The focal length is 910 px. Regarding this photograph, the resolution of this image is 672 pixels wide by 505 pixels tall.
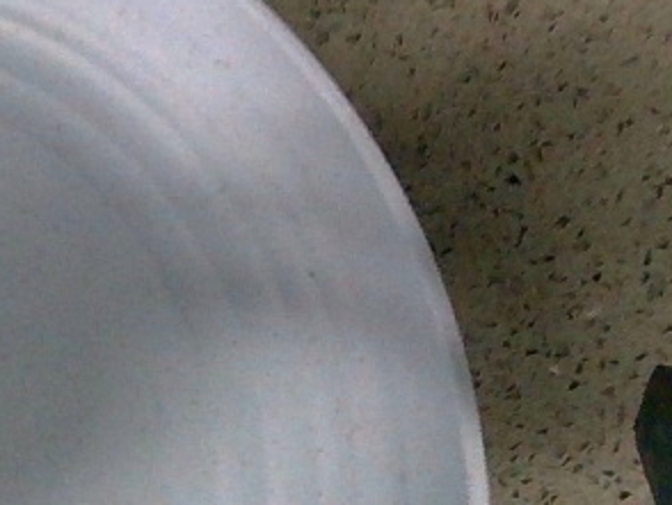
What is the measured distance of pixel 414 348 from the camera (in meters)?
0.131

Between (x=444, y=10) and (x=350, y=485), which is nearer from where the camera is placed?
(x=350, y=485)

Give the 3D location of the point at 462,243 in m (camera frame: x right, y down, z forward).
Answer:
(0.021, -0.002, 0.160)

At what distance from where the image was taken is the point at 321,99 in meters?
0.130

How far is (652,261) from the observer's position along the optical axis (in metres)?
0.163

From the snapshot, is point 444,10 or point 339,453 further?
point 444,10

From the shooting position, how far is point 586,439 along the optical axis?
160mm

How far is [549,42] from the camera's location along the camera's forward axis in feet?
0.539

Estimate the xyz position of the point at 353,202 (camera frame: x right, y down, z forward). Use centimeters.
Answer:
(0.2, -0.7, 13.2)

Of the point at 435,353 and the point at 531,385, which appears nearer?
the point at 435,353

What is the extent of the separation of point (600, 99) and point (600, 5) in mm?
17

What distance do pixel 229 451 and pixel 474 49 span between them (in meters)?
0.080

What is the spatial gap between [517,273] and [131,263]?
0.065m

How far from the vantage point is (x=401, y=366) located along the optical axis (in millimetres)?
132

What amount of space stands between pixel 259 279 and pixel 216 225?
1.1 centimetres

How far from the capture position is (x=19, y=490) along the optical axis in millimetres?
142

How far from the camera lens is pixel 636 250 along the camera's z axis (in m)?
0.162

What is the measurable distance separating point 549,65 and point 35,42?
0.088 metres

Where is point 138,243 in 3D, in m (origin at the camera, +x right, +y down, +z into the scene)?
(-0.033, -0.001, 0.148)

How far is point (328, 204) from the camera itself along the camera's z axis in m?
0.133

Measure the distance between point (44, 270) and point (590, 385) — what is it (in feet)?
0.301
